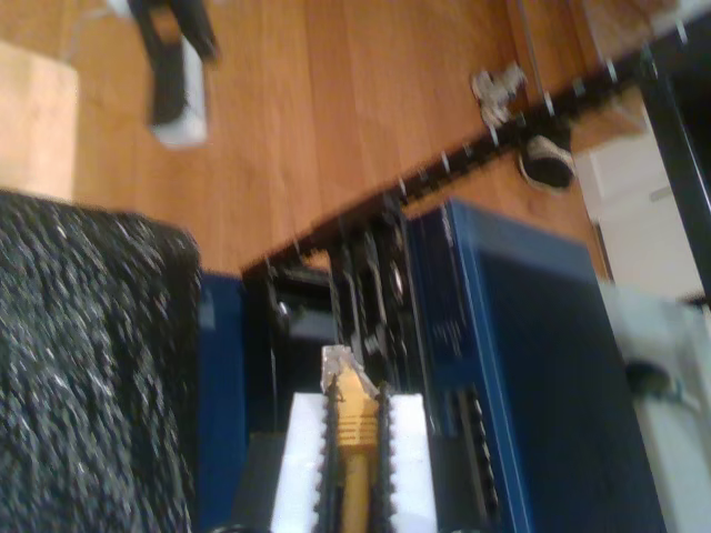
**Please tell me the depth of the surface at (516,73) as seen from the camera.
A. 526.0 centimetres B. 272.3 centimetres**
B.

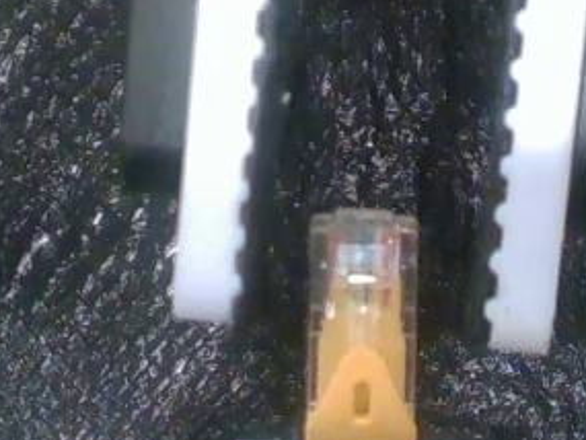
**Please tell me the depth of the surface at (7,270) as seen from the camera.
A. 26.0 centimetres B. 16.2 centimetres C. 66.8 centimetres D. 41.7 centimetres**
D.

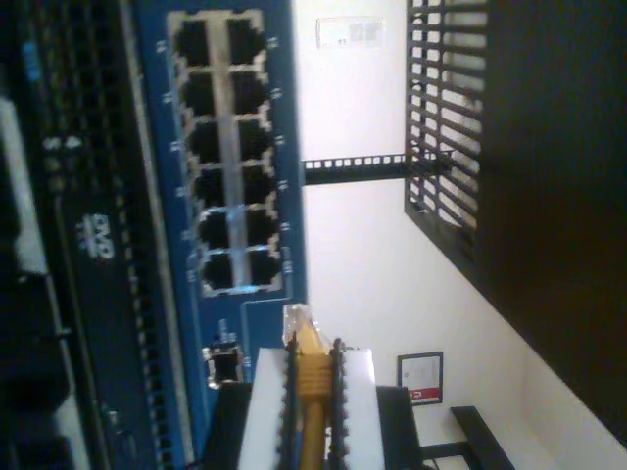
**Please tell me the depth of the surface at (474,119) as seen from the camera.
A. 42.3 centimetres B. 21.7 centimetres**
A.

